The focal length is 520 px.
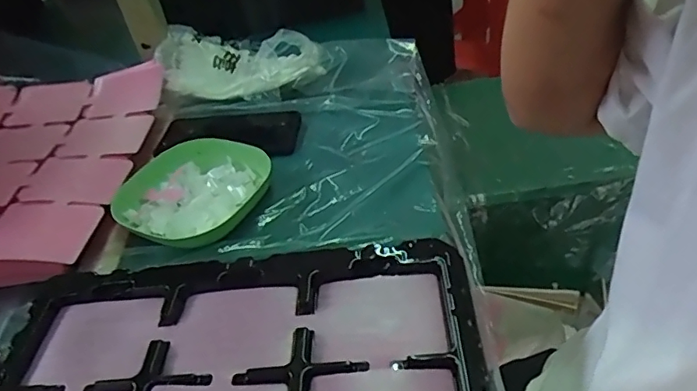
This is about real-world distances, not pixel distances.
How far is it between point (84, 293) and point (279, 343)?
175 millimetres

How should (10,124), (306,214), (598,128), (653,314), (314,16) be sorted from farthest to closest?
(314,16), (10,124), (306,214), (598,128), (653,314)

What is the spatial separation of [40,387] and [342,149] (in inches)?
13.78

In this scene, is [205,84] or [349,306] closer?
[349,306]

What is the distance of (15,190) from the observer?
1.766 ft

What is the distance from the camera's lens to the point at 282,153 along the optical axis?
0.589 meters

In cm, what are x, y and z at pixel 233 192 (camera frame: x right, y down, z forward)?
(-11.3, -0.3, 51.2)

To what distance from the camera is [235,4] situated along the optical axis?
861 mm

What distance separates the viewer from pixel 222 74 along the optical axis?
0.685 metres

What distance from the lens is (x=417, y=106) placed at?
0.623 meters

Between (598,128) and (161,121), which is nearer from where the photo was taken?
(598,128)

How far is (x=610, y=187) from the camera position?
104.8 centimetres

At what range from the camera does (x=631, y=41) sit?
322mm

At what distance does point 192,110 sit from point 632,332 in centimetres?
55.9

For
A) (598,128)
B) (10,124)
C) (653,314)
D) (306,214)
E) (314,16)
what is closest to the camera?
(653,314)

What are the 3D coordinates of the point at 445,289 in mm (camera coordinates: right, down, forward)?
(69, 66, 370)

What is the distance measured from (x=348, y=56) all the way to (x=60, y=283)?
44.3 centimetres

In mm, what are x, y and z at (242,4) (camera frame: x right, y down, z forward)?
(-177, -321, 876)

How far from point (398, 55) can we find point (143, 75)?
0.341 metres

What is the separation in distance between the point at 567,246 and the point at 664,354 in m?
0.918

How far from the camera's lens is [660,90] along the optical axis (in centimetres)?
28.9

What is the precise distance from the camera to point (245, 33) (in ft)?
2.995

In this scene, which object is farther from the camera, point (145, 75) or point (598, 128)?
point (145, 75)
